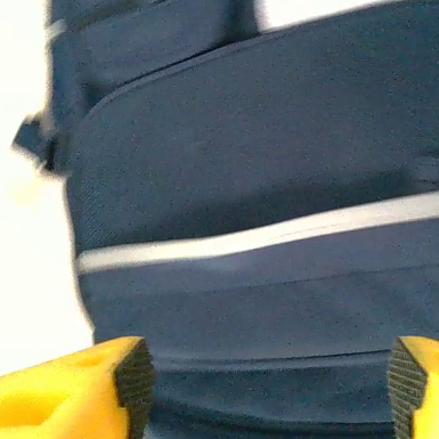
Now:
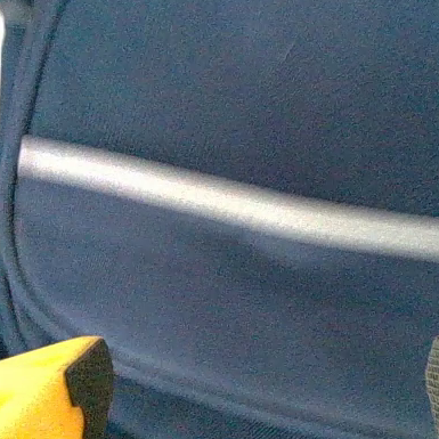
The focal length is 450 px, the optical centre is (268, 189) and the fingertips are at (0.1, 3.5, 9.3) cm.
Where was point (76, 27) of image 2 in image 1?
[89, 177]
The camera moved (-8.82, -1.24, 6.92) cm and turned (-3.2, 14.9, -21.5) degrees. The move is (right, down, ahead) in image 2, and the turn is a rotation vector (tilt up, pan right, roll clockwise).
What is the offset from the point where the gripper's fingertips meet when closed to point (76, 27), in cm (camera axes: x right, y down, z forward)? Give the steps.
Same point in image 1: (89, 177)
Lens distortion: small
With the camera's turn undone = (89, 177) rotated by (3.2, -14.9, 21.5) degrees = (-39, 49)
Disparity in x = -39 - 76 = -115 px
Pixels from centre = -39 - 268 = -307 px
Depth = (focal length * move right - pixels from centre * move ahead) / disparity = (450 * (-8.82) - (-307) * 6.92) / (-115) = (-3969 - (-2124.44)) / (-115) = -1844.56 / (-115) = 16.0 cm
Right of the camera = (x - centre x) * depth / focal length = (76 - 268) * 16.0 / 450 = -6.8 cm
Down from the camera = (y - centre y) * depth / focal length = (27 - 189) * 16.0 / 450 = -5.8 cm
From the fingertips = (right, down, depth) - fingertips = (-6.8, -5.8, 16.0) - (0.1, 3.5, 9.3) = (-6.9, -9.3, 6.7) cm
Would the fingertips close on that exact spot? no
